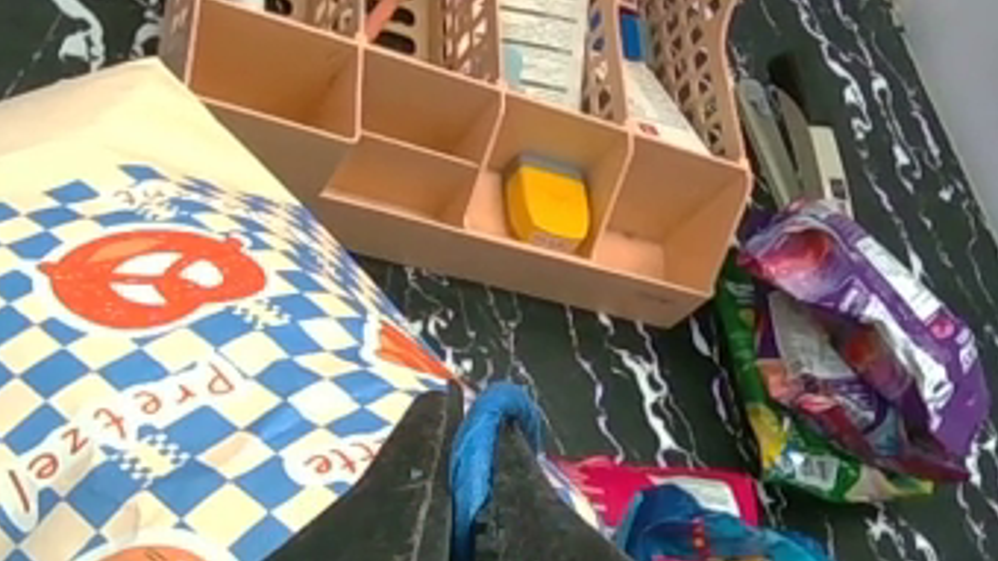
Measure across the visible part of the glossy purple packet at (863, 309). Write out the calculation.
Physical size ~ 17.1 cm
Edge pixels: (796, 207), (963, 462)
Size in the image = sqrt((963 - 796)**2 + (462 - 207)**2) = 305 px
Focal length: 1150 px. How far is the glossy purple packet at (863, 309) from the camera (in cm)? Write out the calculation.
Distance from the camera = focal length * physical size / size in the image = 1150 * 17.1 / 305 = 64.5 cm
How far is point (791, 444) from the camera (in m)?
0.657
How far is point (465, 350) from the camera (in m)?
0.618
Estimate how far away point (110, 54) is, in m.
0.604
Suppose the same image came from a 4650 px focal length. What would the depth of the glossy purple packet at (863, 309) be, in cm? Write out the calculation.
Distance from the camera = focal length * physical size / size in the image = 4650 * 17.1 / 305 = 260.7 cm
